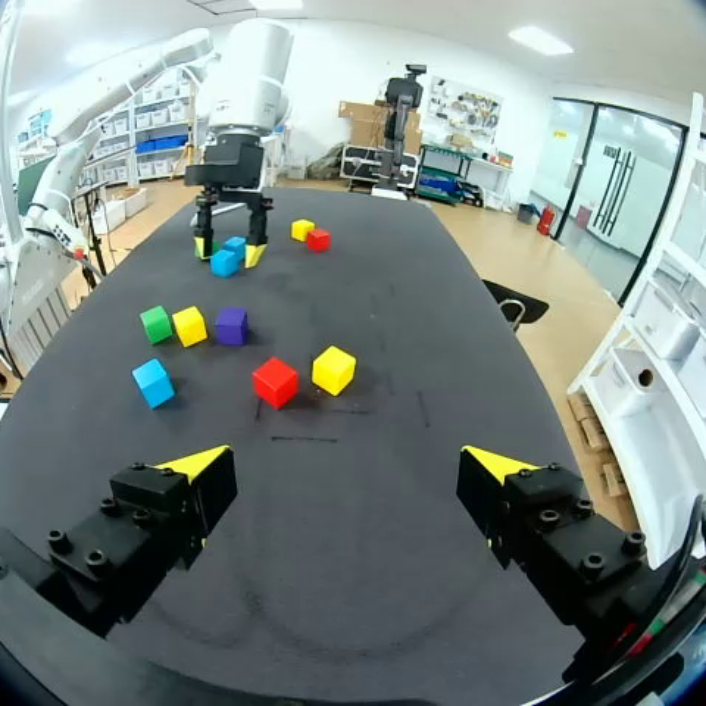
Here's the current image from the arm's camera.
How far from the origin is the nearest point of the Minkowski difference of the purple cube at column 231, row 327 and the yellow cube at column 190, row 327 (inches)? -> ~0.6 in.
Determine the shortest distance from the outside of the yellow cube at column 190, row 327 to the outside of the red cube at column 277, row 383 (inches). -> ~3.9 in.
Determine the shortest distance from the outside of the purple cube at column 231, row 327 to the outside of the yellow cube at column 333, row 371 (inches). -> ~3.5 in.
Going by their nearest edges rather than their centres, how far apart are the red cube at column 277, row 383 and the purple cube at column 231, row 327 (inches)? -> ~2.5 in.
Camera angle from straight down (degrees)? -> ~46°.
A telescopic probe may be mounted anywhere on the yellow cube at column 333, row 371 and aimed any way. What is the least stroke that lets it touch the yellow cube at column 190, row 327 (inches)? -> ~5.3 in.
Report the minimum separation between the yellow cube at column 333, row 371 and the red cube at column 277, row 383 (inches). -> ~0.8 in.
